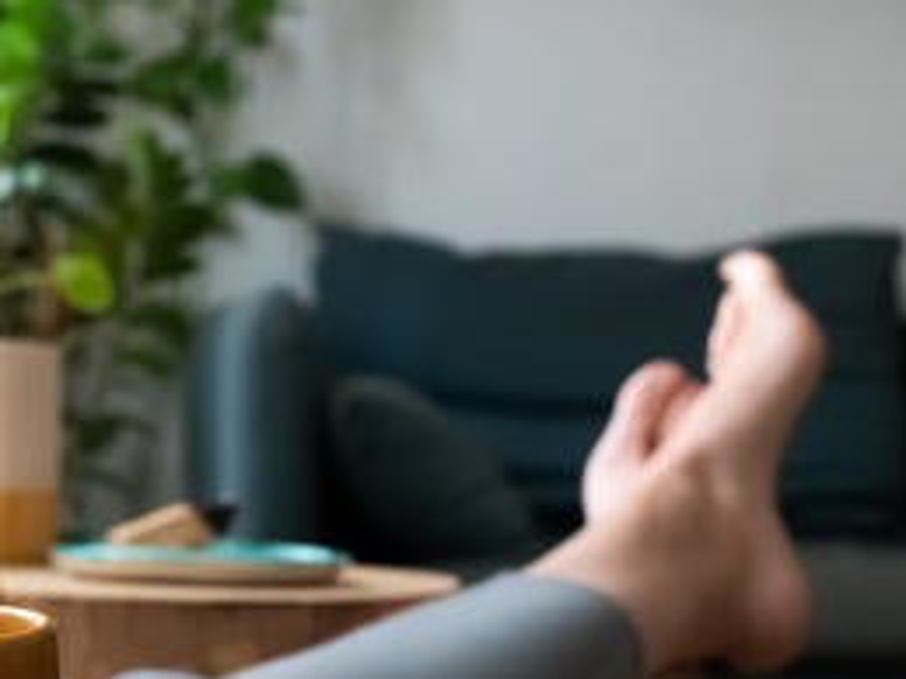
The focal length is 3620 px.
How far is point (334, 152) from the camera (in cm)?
481.8
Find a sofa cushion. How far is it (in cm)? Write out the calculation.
Pixel: (610, 327)
Edge pixels: (316, 306), (904, 404)
Apparent size = √((904 − 316)² + (404 − 306)²) = 596 px
Physical size ≈ 73.7 cm
Distance = focal length × physical size / apparent size = 3620 × 73.7 / 596 = 447.6 cm
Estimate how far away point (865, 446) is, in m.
4.466
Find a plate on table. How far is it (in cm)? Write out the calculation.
Pixel: (201, 561)
Edge pixels: (50, 561), (348, 561)
Apparent size = 348 − 50 = 298 px
Physical size ≈ 21.2 cm
Distance = focal length × physical size / apparent size = 3620 × 21.2 / 298 = 257.5 cm
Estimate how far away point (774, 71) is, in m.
4.806
